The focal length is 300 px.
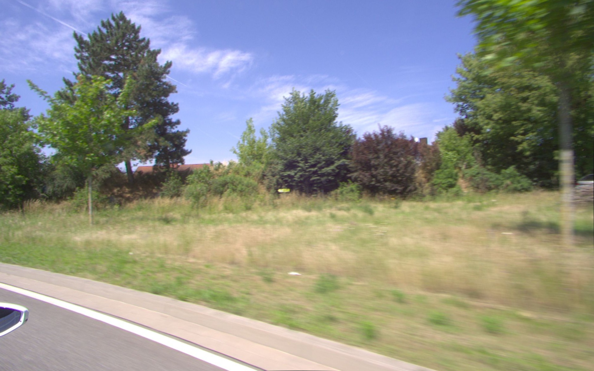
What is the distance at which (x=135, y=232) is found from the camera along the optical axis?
351 inches

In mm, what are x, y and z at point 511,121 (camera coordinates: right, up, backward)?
(14348, 4532, -20381)

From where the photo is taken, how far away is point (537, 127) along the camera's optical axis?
65.3 ft

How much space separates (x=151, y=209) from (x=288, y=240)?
14353 millimetres

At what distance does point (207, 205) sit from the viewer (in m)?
18.0

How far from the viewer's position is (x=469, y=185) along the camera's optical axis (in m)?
22.8

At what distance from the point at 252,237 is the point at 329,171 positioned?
13551mm

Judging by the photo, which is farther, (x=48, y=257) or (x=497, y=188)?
(x=497, y=188)

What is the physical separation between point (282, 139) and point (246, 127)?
3.12 meters

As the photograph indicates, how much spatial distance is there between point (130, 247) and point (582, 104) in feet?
85.8

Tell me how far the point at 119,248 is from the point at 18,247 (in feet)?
12.3

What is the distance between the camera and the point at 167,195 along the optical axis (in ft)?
67.8

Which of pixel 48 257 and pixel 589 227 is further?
pixel 589 227

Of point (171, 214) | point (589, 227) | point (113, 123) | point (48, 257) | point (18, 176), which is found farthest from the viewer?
point (18, 176)

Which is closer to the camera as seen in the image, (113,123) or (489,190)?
(113,123)

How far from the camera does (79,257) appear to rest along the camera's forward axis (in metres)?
6.41

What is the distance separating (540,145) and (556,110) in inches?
135

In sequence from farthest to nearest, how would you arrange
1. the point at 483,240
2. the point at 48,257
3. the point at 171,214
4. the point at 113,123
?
the point at 171,214 → the point at 113,123 → the point at 48,257 → the point at 483,240

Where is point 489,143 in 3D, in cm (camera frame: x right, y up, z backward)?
(1691, 402, -2668)

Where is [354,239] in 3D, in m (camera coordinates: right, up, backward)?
(1.06, -0.87, -5.66)

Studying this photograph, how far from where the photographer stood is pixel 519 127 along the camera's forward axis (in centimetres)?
2072

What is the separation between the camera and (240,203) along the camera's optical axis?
61.1ft

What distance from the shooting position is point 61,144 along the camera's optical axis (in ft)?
38.1
